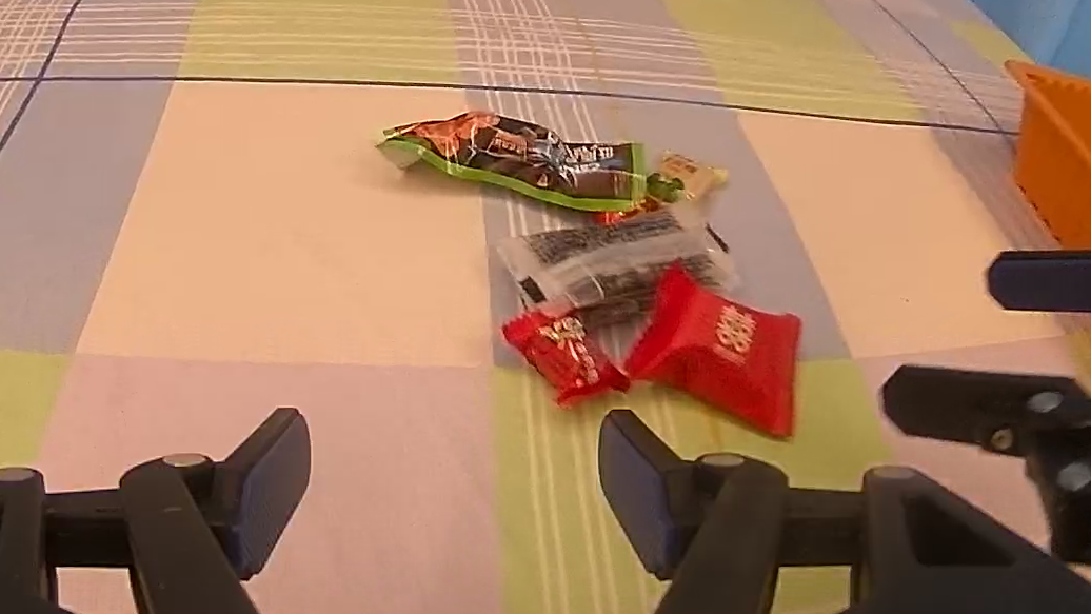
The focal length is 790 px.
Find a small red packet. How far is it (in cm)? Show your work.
Position in the image: (702, 344)
Opposite edges: (706, 402), (747, 306)
Size in pixels = √((747 − 706)² + (402 − 306)²) = 104 px
Real size ≈ 3.5 cm
Distance from the camera = focal length × real size ÷ size in pixels = 790 × 3.5 ÷ 104 = 26.6 cm
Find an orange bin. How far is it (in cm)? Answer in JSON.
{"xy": [1084, 192], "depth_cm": 31.8}
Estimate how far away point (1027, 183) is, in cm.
37.9
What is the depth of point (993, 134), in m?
0.431
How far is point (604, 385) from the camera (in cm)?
24.6
